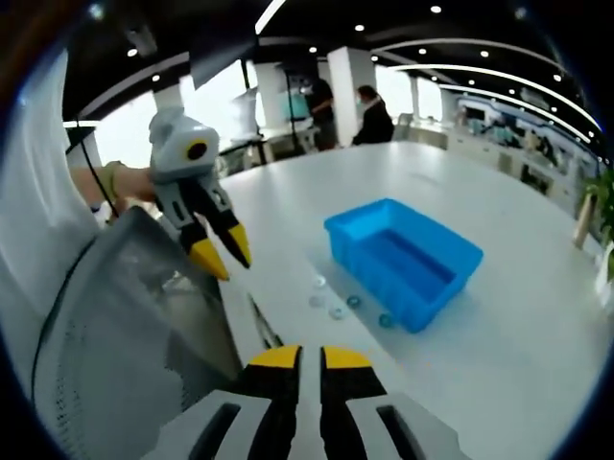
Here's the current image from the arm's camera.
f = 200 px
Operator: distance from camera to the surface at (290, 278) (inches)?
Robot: Roughly 10.3in.
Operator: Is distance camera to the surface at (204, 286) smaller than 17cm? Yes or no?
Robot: No.
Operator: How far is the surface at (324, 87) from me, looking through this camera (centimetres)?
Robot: 188.1cm or so.
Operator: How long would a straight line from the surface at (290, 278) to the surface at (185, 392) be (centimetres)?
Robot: Approximately 19.1cm.
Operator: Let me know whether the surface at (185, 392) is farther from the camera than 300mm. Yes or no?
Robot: No.
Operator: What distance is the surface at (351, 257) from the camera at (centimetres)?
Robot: 23.6cm or so.
